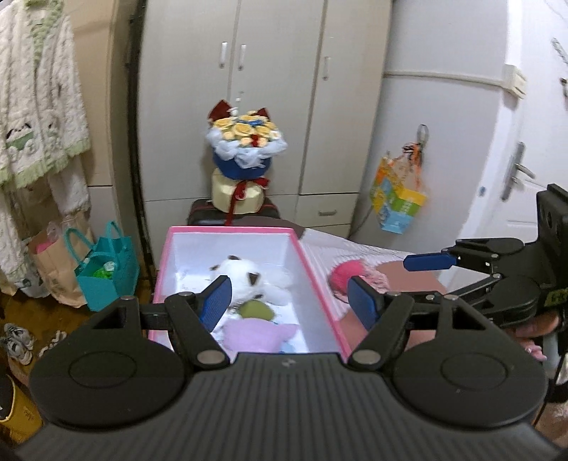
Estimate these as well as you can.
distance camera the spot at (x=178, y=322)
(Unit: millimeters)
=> Approximately 77 millimeters.
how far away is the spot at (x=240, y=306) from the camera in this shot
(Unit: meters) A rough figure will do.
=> About 0.38 meters.
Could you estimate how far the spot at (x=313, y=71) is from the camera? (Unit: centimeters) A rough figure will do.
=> I'd estimate 98 centimeters.
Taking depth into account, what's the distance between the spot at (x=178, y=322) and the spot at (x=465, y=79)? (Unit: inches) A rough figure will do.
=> Straight line: 40 inches.
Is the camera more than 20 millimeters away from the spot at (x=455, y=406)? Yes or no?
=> Yes.
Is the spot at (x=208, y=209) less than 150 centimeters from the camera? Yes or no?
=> Yes.
